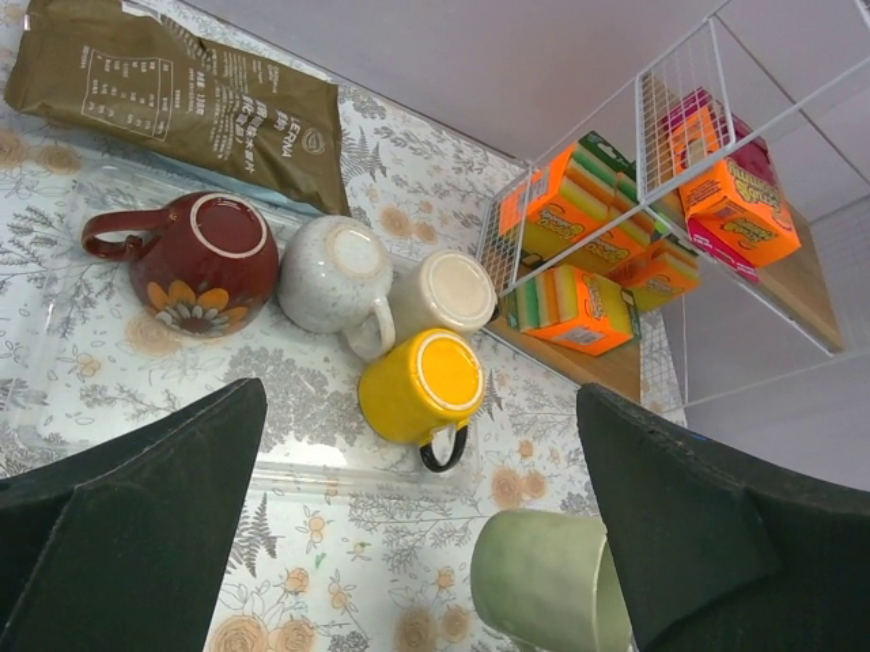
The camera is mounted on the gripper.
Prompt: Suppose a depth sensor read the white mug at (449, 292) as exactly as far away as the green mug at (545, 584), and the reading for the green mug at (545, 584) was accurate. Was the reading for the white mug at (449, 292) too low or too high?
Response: too low

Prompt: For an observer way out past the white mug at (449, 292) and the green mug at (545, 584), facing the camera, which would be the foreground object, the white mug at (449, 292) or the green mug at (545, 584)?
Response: the white mug

